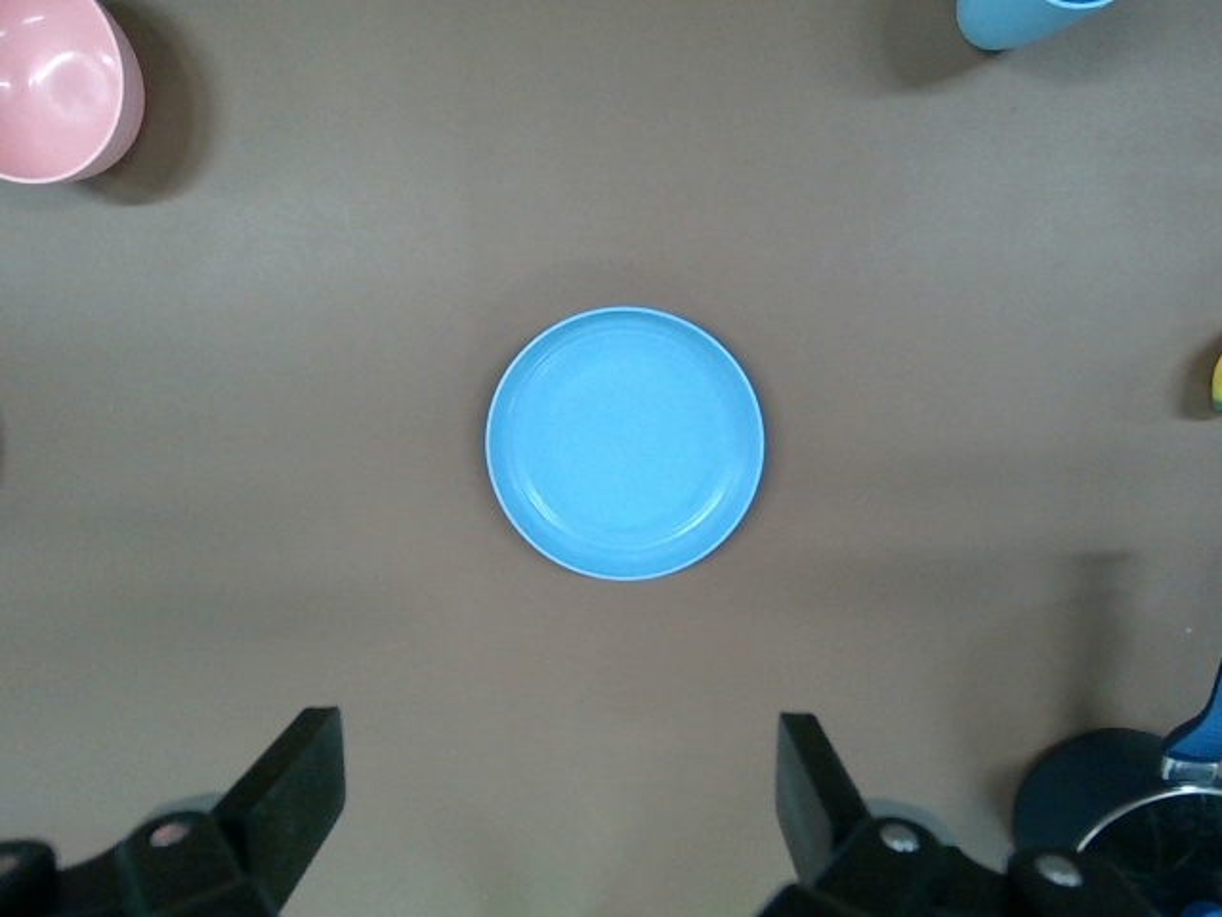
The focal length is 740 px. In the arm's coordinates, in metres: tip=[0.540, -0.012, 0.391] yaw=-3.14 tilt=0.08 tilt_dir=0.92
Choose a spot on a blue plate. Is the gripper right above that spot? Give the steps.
Blue plate: pixel (625, 425)
Where the gripper would land: (620, 451)
Gap right in the image: about 0.004 m
Gap up in the image: about 0.019 m
Image right, in the arm's axes = (cos(yaw), sin(yaw)) = (cos(-3.14), sin(-3.14)) = (-1.000, -0.002)
Image up, in the arm's axes = (-sin(yaw), cos(yaw)) = (0.002, -1.000)
Move = gap right * image right + gap up * image up = 0.004 * (-1.000, -0.002) + 0.019 * (0.002, -1.000) = (-0.004, -0.019) m
Target = tip + move = (0.540, -0.012) + (-0.004, -0.019) = (0.536, -0.031) m
Distance to move = sqrt((-0.004)^2 + (-0.019)^2) = 0.019 m
Lined up (within 0.02 m)? 0.019 < 0.02, so yes
